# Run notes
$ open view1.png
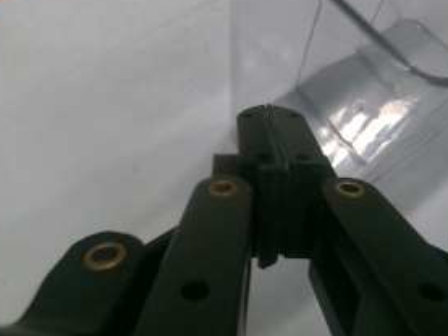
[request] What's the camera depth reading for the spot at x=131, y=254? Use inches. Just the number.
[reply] 2.6
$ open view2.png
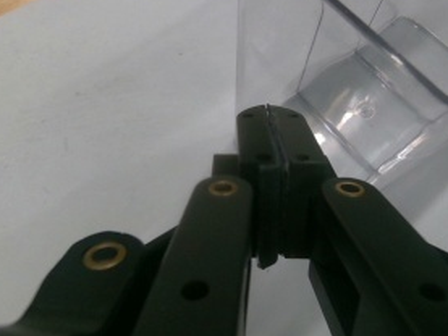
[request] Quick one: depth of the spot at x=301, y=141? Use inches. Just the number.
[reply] 3.9
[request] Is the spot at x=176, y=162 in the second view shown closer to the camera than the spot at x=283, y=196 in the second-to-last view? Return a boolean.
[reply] False
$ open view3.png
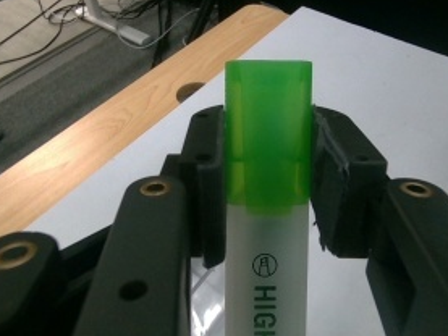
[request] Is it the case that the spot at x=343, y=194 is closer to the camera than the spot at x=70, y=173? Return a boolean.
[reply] True
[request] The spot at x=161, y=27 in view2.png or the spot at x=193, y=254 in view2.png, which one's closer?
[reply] spot at x=193, y=254 in view2.png
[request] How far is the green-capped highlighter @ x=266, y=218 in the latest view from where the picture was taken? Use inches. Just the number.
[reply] 3.7
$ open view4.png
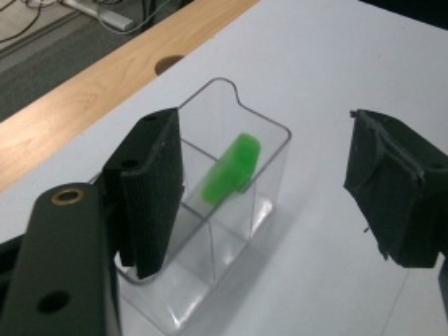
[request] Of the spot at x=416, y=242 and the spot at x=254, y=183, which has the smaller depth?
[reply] spot at x=416, y=242
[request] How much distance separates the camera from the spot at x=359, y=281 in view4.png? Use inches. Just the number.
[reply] 9.6
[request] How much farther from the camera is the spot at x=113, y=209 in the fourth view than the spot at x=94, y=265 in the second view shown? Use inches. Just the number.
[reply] 0.8
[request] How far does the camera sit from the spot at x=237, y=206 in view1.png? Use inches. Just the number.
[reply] 3.0
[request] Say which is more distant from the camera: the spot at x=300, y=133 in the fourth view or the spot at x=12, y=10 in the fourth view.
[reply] spot at x=12, y=10 in the fourth view
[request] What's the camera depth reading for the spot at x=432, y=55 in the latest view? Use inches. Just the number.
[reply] 16.1
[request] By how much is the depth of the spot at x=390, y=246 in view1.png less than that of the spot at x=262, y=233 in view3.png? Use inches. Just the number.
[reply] 1.3
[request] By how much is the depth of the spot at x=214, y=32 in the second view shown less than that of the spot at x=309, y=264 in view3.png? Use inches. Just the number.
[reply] 4.2
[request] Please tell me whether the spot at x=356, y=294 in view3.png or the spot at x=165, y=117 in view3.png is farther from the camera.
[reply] spot at x=165, y=117 in view3.png
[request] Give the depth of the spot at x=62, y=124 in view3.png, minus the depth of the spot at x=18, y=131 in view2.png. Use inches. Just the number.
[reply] 46.5
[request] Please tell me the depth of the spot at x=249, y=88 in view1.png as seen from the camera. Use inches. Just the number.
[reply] 6.9
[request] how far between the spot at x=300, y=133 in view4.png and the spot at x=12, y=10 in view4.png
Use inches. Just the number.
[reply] 74.3
